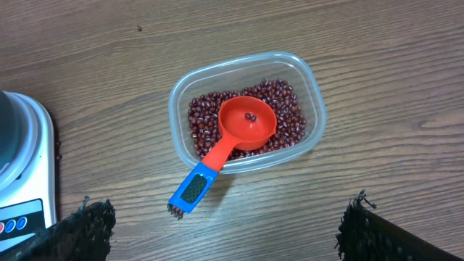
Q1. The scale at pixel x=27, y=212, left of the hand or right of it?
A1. Left

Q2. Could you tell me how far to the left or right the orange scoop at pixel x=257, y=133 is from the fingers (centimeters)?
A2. Right 3.1 centimeters

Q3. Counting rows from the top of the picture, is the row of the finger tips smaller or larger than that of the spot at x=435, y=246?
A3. Smaller

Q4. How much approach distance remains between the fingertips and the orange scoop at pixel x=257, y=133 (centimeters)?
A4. 17.9 centimeters

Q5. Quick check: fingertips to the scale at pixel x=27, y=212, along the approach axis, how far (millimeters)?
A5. 145 millimeters

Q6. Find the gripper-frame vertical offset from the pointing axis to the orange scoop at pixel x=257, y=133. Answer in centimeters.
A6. Down 4.8 centimeters

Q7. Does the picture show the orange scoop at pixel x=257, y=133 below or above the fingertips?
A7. Above

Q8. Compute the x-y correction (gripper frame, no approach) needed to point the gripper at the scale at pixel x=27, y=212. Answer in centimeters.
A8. Left 25.0 centimeters / down 14.1 centimeters

